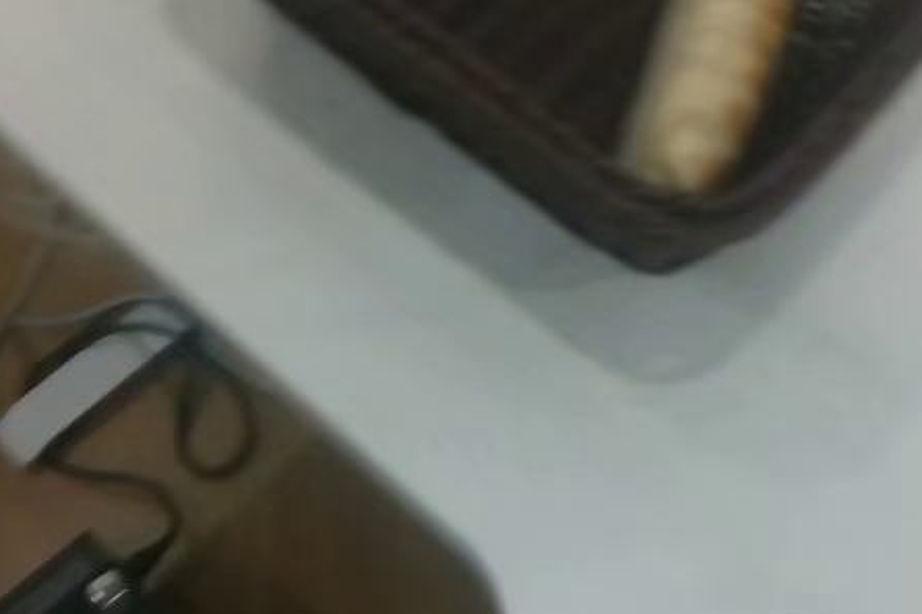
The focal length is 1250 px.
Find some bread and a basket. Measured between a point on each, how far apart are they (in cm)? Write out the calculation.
Bread: at (722, 36), depth: about 44.1 cm
Basket: at (528, 139), depth: about 40.0 cm
Offset in the image plane: about 8.2 cm
Depth offset = 44.1 - 40.0 = 4.1 cm
Straight-line distance = sqrt(offset in the image plane^2 + depth offset^2) = sqrt(8.2^2 + 4.1^2) = 9.2 cm
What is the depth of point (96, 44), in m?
0.536
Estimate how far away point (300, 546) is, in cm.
135.0
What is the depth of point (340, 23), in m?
0.449
